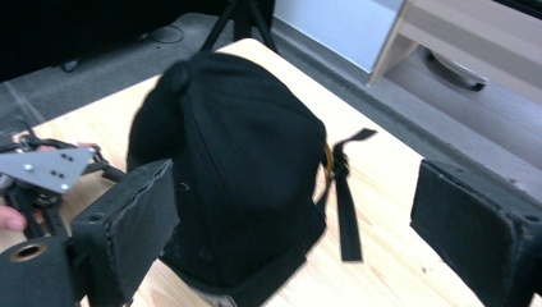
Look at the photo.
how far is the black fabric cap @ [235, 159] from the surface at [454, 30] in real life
141.1 centimetres
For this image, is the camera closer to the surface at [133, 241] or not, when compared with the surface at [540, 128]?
yep
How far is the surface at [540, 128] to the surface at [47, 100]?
257.2 centimetres
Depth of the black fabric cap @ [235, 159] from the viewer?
15.9 centimetres
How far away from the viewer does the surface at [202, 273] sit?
16.6 centimetres
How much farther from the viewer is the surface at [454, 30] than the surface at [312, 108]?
61.8 centimetres
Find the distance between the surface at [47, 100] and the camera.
133.1 centimetres
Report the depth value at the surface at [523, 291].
6.0 centimetres
